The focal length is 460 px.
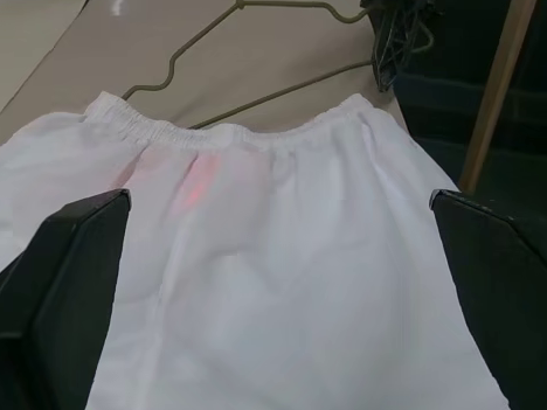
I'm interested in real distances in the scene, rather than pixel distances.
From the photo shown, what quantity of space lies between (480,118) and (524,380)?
887 millimetres

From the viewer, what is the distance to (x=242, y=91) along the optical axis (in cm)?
45.0

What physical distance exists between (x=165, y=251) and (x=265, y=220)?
7.1cm

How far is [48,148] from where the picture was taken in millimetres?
389

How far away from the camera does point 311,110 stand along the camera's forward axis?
16.34 inches

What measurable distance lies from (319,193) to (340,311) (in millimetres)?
95

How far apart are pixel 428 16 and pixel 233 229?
0.247 metres

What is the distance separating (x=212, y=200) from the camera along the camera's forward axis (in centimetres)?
33.5

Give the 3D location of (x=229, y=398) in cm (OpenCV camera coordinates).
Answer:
(-2.2, 9.8, 23.5)

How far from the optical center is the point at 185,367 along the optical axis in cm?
24.8

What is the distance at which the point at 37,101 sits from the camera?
467 millimetres

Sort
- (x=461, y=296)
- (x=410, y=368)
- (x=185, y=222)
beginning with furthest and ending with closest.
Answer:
(x=185, y=222) → (x=410, y=368) → (x=461, y=296)

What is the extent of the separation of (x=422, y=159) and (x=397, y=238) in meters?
0.076

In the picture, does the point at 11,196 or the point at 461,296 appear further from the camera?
the point at 11,196

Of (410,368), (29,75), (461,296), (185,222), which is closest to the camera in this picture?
(461,296)

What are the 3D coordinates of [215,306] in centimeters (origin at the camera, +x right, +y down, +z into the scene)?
(-3.4, 6.0, 27.3)

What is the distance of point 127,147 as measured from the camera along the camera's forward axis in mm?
386

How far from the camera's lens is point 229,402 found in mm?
234

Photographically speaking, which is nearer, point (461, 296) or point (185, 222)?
point (461, 296)

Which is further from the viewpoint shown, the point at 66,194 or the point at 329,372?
the point at 66,194

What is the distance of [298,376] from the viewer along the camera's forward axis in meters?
0.242

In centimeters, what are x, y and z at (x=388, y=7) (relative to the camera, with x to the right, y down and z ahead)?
(9.5, -16.4, 38.1)
